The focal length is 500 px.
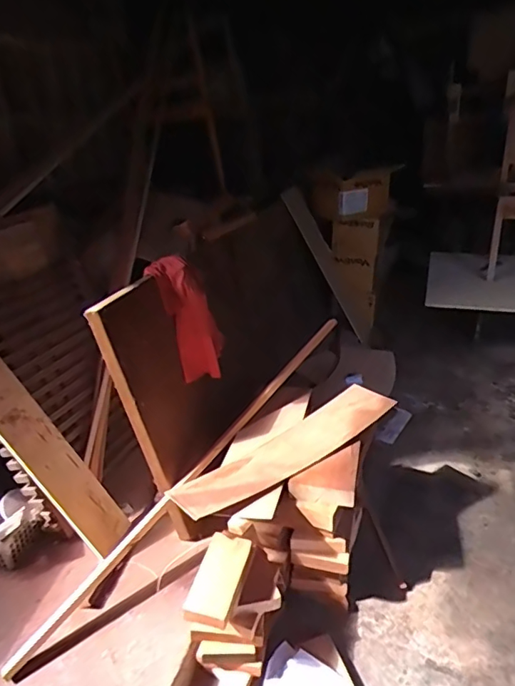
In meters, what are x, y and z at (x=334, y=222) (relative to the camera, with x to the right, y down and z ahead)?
(0.420, -0.662, 2.757)

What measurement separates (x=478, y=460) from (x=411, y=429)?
0.291 metres

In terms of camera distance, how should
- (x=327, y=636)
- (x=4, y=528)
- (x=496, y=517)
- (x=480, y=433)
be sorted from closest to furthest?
(x=327, y=636), (x=4, y=528), (x=496, y=517), (x=480, y=433)

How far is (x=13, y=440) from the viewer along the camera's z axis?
137.7 centimetres

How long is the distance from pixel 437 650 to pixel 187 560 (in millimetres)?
704

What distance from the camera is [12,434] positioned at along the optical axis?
1364 mm

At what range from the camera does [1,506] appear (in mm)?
1529

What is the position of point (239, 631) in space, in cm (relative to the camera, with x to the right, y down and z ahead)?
(-4.3, 67.8, 118.4)

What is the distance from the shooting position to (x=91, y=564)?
147.1 centimetres

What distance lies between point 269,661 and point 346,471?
0.519 metres

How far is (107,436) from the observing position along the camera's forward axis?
5.918ft

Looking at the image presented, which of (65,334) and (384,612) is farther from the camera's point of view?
(65,334)

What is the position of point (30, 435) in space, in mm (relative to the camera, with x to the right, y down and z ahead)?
(-639, 260, 1417)

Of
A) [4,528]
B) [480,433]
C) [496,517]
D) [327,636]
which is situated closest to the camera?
[327,636]

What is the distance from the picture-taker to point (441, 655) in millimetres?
1293

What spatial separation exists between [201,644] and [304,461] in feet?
1.699

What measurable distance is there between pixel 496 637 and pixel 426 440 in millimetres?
807

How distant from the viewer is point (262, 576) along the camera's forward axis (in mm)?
1270

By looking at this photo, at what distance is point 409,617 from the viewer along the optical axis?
1.379 m

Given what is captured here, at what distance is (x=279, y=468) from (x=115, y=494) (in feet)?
2.097

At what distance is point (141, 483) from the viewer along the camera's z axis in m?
1.701

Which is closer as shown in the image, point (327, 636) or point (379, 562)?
point (327, 636)

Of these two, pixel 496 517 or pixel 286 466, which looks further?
pixel 496 517
